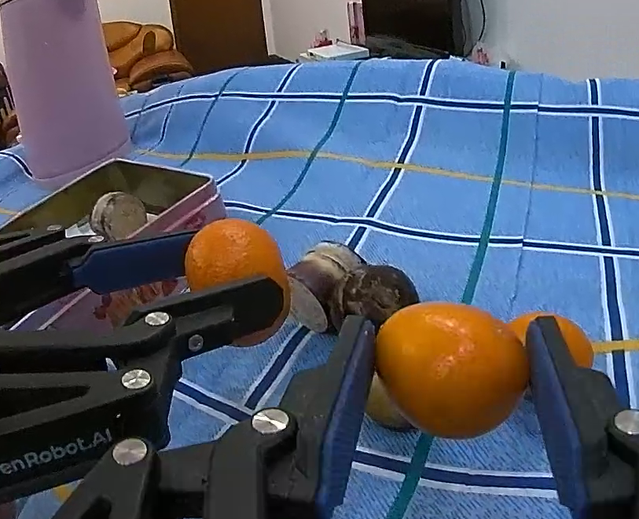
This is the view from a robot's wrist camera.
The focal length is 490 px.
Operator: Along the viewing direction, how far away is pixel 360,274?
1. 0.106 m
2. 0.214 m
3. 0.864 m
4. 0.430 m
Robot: 2. 0.214 m
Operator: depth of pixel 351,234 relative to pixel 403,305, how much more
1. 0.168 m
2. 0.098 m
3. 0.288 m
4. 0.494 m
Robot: 2. 0.098 m
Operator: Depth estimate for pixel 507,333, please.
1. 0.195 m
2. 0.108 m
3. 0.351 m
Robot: 2. 0.108 m
